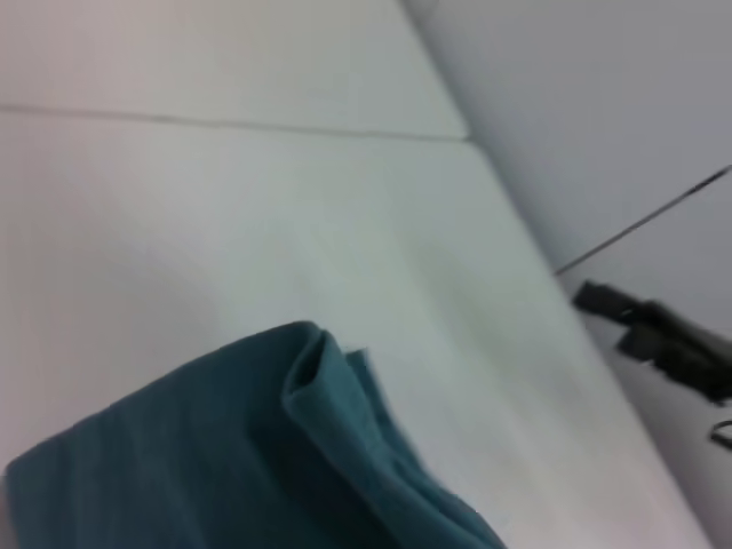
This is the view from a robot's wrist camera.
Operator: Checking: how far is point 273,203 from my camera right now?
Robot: 56.2cm
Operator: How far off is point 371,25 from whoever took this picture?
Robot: 84.8cm
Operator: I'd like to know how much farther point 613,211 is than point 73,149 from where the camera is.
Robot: 36.3cm
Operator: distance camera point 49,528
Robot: 32.5cm
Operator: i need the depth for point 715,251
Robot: 75.7cm
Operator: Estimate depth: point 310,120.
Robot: 65.9cm
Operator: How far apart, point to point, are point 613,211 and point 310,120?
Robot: 38.6cm
